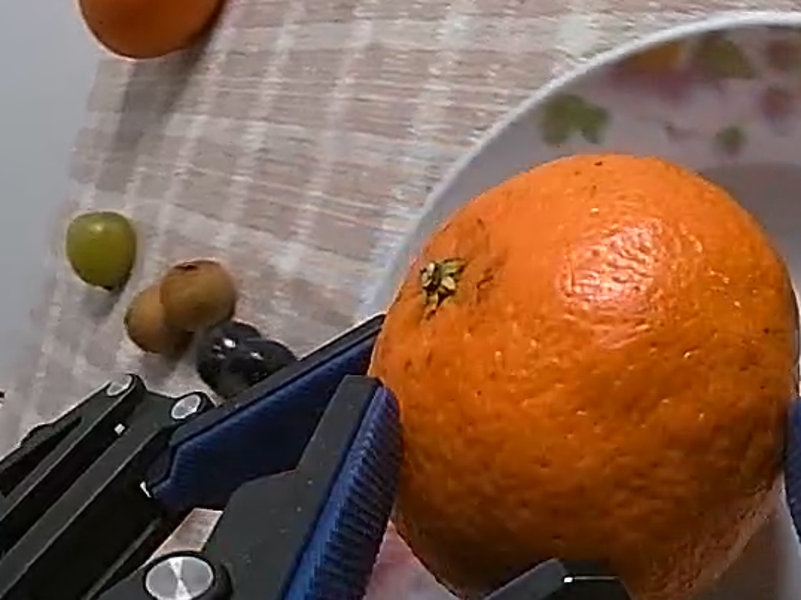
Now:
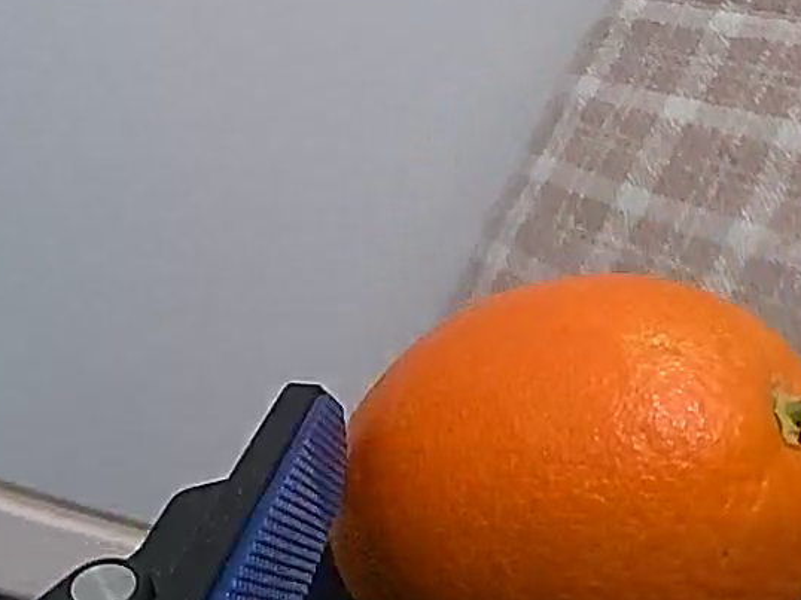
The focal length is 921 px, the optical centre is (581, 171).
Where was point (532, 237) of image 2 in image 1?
[91, 95]
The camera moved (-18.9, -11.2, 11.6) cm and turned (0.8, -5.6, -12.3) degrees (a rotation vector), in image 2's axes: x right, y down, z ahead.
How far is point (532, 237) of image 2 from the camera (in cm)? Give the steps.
Same point in image 1: (91, 95)
Lens distortion: too large to triangulate
Depth by eye ~ 35.9 cm
